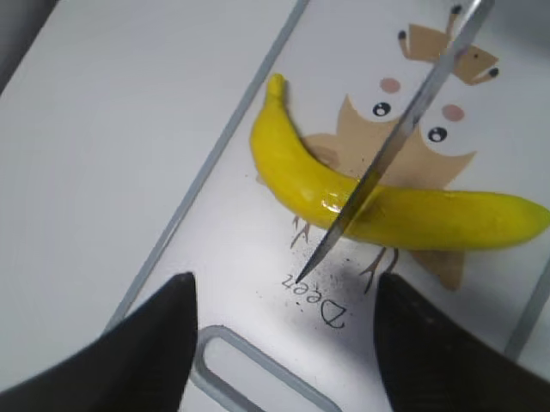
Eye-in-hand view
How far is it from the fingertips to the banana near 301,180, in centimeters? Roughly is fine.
Approximately 13 centimeters.

